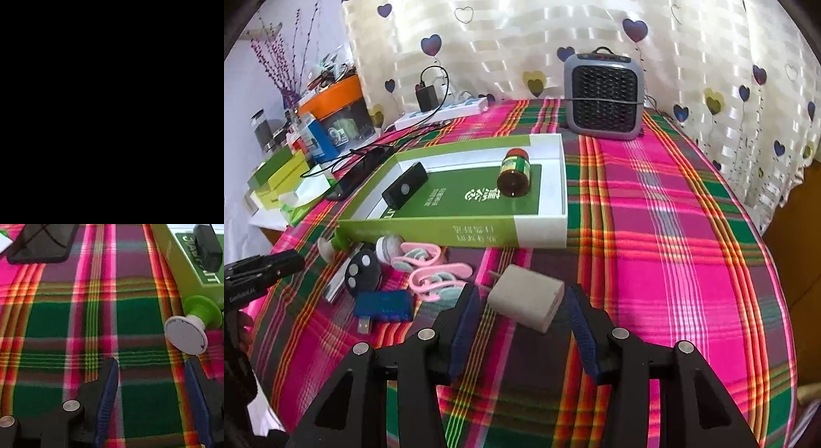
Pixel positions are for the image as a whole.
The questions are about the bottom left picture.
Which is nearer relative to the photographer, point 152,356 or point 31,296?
point 152,356

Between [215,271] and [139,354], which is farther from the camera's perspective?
[215,271]

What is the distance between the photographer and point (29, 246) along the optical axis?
22.5cm

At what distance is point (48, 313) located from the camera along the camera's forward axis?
0.18 meters

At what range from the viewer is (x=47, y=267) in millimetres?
215

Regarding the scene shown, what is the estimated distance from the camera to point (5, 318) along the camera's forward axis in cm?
18.0

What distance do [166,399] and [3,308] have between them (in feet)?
0.51

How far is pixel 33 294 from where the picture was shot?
0.637 ft

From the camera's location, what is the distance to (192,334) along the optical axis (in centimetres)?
13.9

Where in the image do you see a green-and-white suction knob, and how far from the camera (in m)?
(193, 324), 0.134 m

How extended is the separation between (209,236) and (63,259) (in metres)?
0.16

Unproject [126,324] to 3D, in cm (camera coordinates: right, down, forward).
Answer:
(1.1, -0.9, 17.4)

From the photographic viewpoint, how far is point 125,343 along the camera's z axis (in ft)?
0.54

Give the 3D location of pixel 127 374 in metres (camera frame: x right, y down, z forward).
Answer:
(0.010, 0.026, 0.151)

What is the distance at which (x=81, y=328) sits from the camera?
0.17 m

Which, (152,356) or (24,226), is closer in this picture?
(152,356)

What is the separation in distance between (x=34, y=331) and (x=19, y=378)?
42 millimetres

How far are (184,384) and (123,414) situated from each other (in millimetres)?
47
